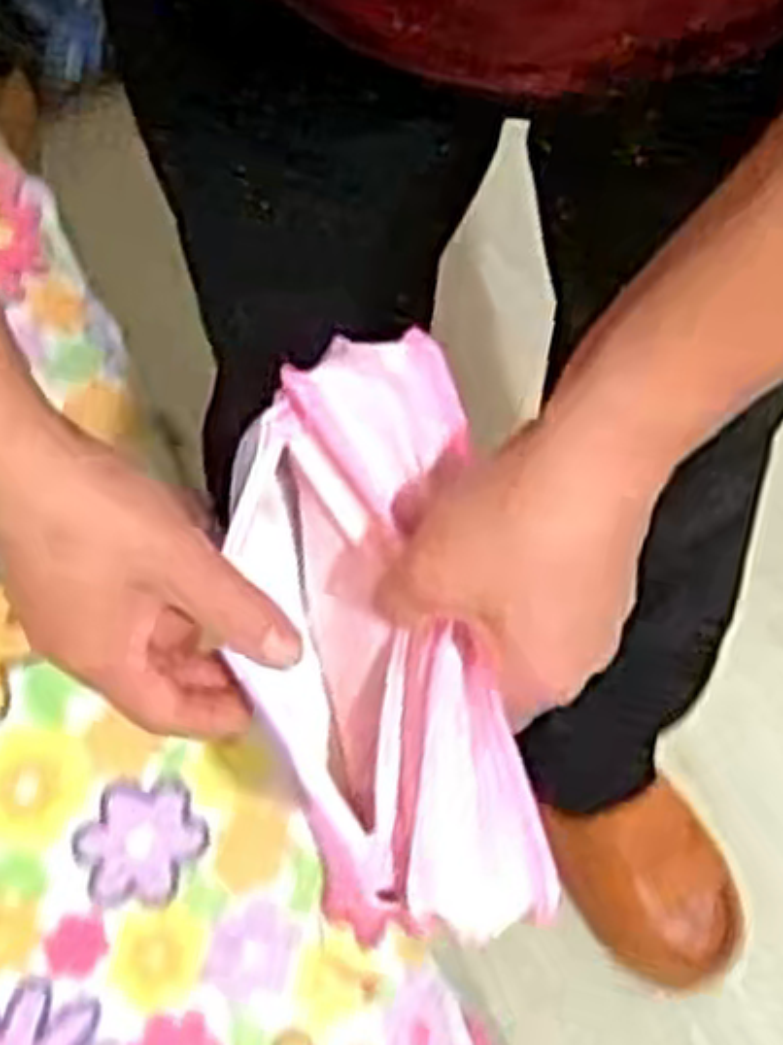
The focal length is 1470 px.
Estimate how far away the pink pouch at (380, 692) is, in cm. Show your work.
Edge pixels: (341, 338), (461, 938)
Real size ≈ 20.9 cm
Apparent size = √((461 − 341)² + (938 − 338)²) = 612 px
Depth = focal length × real size ÷ apparent size = 1470 × 20.9 ÷ 612 = 50.2 cm
